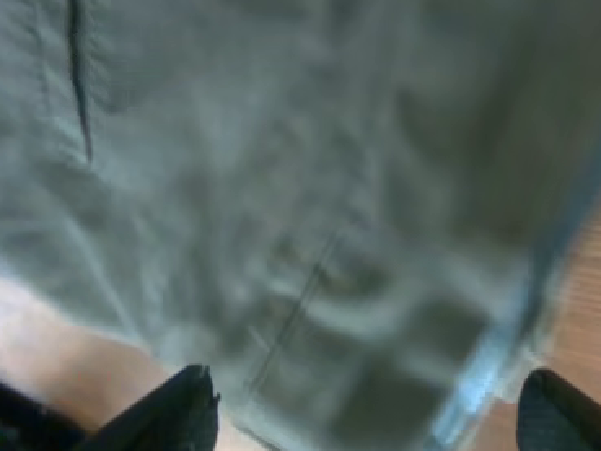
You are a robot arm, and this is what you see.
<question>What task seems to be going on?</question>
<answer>The gripper seems to be handling or folding a garment.</answer>
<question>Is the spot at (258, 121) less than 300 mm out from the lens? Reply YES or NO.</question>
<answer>YES</answer>
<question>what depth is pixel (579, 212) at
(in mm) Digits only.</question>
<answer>103</answer>
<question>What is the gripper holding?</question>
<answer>nothing clearly visible</answer>
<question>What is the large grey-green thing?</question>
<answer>a piece of clothing or fabric</answer>
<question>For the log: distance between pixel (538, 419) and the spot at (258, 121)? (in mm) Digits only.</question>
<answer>94</answer>
